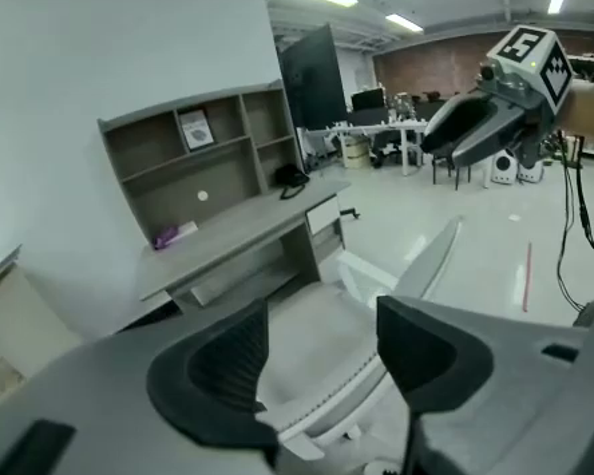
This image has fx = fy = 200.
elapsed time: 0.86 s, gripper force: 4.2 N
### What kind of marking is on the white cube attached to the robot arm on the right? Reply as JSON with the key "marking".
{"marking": "black and white square tags"}

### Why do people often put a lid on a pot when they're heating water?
A lid traps heat and steam, so the water boils faster.

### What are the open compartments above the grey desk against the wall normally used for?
They are normally used for storing or displaying things like books and small items.

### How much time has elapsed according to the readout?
0.86 s

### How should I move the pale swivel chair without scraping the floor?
Roll it gently on its base

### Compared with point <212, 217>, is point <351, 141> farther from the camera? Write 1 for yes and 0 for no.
1

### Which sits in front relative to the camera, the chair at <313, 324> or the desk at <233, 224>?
the chair

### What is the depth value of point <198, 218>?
41.4 in

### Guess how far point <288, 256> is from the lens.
52.9 in

